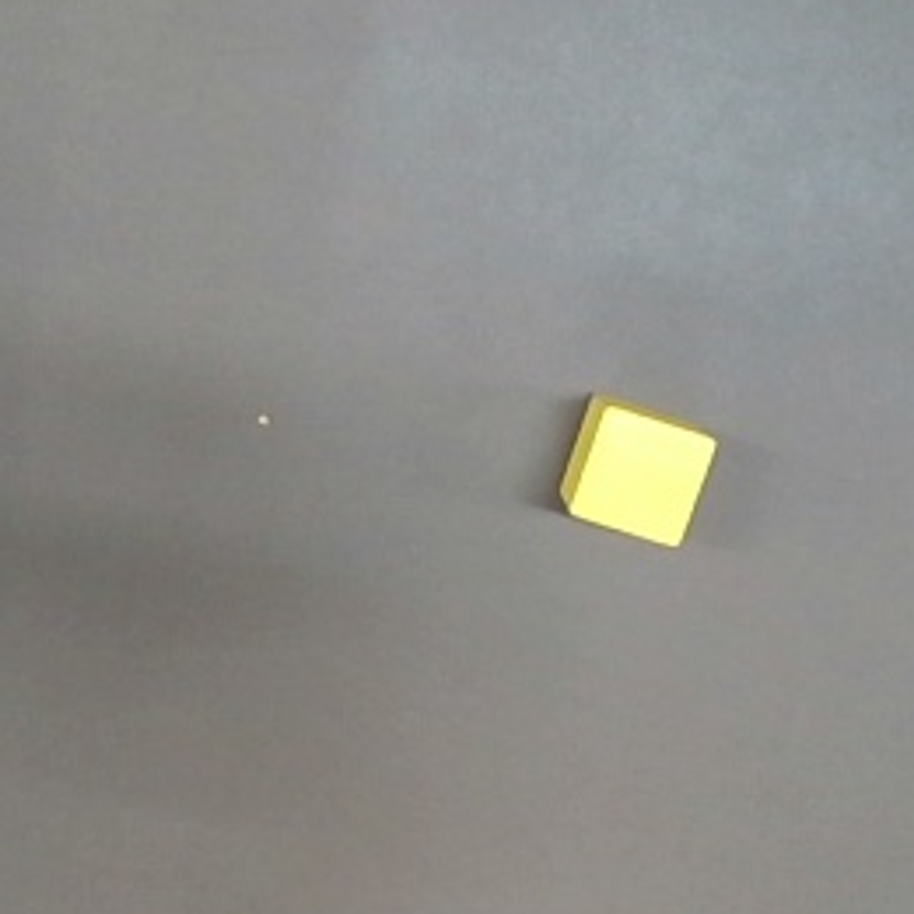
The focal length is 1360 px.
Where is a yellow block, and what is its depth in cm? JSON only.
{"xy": [635, 478], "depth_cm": 57.6}
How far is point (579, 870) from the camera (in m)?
0.660
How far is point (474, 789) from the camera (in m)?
0.652
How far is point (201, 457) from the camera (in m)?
0.620
